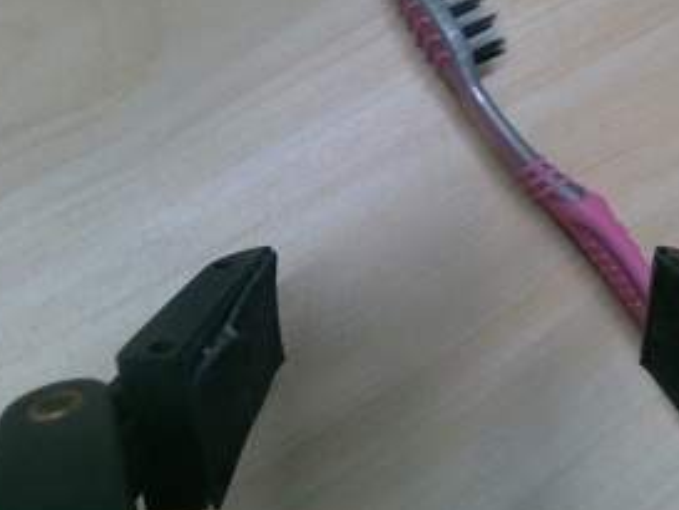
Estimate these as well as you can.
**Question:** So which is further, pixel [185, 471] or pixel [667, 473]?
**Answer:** pixel [667, 473]

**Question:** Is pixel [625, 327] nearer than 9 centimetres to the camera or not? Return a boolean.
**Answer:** False

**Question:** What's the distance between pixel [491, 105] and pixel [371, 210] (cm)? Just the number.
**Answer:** 3.8

